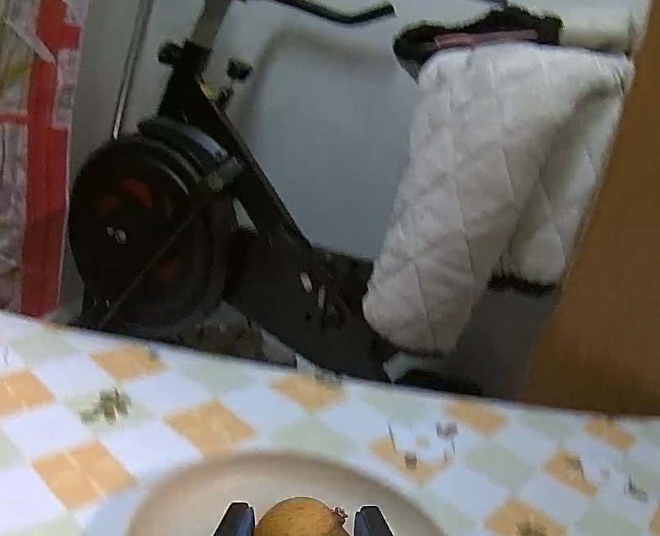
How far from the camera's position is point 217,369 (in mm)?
523

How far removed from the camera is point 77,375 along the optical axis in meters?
0.464

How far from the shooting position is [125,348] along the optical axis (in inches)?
20.63

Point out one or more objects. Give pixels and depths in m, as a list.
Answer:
- exercise bike (193, 208): 1.231 m
- white quilted coat (486, 191): 0.846 m
- beige plate (201, 489): 0.350 m

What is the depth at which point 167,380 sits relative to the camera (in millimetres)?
490

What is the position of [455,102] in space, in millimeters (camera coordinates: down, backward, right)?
(-259, -904, 191)

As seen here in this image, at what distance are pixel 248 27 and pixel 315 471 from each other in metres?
1.292

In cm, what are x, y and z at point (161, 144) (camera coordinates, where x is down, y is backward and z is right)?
(-26.9, -124.1, -34.9)

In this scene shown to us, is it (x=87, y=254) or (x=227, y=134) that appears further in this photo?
(x=87, y=254)

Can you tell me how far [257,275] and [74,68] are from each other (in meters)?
0.567

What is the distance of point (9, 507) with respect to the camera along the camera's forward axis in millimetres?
314

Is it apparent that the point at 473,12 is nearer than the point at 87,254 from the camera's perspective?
Yes

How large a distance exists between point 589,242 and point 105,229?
106.2 cm

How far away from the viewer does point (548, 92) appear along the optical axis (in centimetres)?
81.5

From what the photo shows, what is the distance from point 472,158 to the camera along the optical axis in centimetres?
85.2

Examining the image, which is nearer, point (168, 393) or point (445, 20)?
point (168, 393)

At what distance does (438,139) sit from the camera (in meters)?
0.905

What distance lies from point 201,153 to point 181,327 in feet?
1.315
